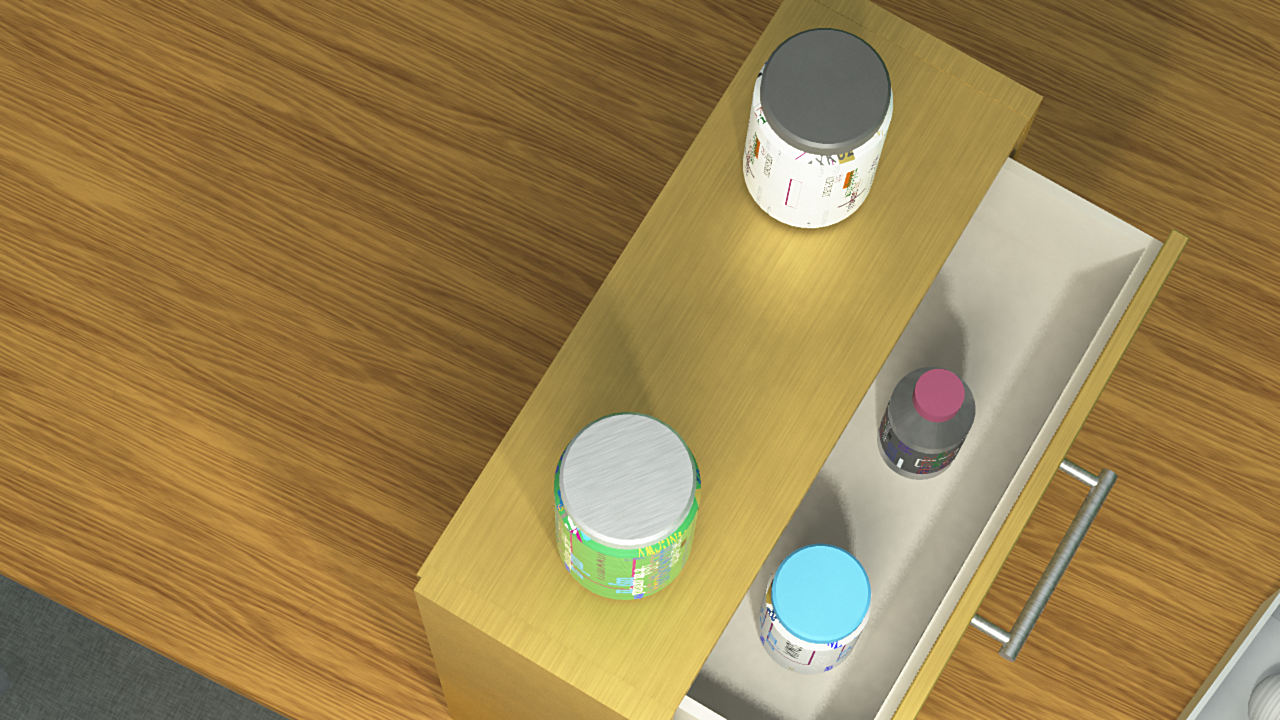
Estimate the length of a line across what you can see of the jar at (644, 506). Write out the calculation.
Actual size ≈ 7.7 cm
Endpoints: (555, 506), (698, 506)
Apparent size = 698 - 555 = 143 px
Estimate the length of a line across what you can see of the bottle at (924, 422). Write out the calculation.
Actual size ≈ 5.1 cm
Endpoints: (888, 404), (963, 442)
Apparent size = √((963 - 888)² + (442 - 404)²) = 84 px
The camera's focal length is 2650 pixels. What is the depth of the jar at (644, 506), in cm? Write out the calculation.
Depth = focal length × actual size / apparent size = 2650 × 7.7 / 143 = 142.7 cm
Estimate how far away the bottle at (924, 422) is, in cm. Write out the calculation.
Depth = focal length × actual size / apparent size = 2650 × 5.1 / 84 = 160.9 cm
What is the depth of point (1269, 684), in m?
1.92
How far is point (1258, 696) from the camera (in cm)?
192.2
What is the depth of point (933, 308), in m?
1.73
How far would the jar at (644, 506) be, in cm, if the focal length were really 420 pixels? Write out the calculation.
Depth = focal length × actual size / apparent size = 420 × 7.7 / 143 = 22.6 cm
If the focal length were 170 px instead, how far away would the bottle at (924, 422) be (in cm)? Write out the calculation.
Depth = focal length × actual size / apparent size = 170 × 5.1 / 84 = 10.3 cm
